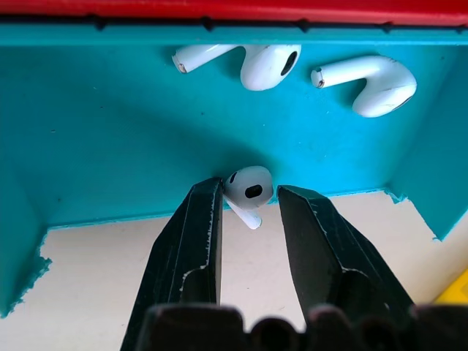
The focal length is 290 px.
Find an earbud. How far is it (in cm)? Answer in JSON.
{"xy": [390, 85], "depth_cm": 8.0}
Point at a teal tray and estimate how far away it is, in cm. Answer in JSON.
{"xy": [110, 133], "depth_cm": 8.1}
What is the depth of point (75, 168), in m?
0.086
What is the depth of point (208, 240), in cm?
6.3
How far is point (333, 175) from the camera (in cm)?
11.3
